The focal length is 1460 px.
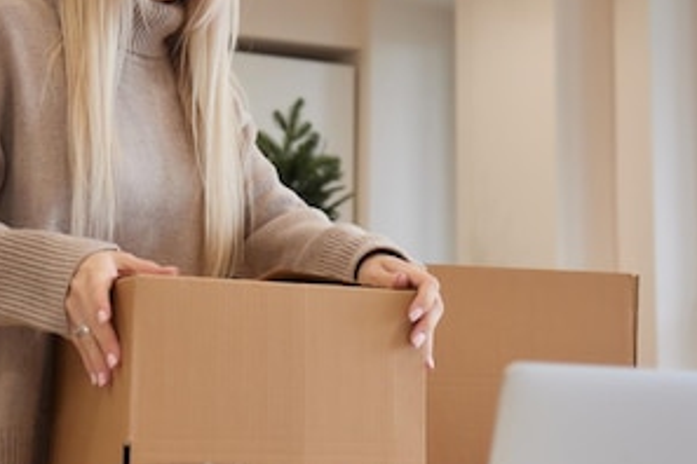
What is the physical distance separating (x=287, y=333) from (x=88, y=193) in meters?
0.28

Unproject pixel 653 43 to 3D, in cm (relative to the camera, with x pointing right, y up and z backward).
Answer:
(73, 46, -354)

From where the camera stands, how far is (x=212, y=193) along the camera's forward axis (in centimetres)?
127

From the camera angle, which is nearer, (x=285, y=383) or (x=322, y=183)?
(x=285, y=383)

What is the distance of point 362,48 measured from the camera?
14.9ft

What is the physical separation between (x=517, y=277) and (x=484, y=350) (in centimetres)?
7

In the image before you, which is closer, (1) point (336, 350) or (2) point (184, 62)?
(1) point (336, 350)

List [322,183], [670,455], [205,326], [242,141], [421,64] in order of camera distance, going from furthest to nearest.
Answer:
[421,64], [322,183], [242,141], [205,326], [670,455]

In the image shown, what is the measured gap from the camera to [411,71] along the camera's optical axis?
458cm

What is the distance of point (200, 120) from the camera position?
129 centimetres

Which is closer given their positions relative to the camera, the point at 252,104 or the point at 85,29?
the point at 85,29

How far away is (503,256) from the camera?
12.5 feet

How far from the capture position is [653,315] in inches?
137

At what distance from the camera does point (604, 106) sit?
365 cm

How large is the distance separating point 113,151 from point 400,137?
3.35m

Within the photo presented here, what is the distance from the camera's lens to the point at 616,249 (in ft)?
11.9

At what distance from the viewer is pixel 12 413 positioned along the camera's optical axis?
113cm

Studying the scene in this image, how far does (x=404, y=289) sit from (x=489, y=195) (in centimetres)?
279

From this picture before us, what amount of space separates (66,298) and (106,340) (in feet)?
0.14

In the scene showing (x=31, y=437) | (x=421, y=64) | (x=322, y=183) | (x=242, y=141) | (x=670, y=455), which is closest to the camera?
(x=670, y=455)

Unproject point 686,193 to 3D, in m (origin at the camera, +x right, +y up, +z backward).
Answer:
(0.81, 0.09, -3.54)

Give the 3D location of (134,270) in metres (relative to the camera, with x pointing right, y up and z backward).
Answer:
(-0.15, -0.03, -0.99)

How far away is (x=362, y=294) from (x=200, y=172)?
324mm
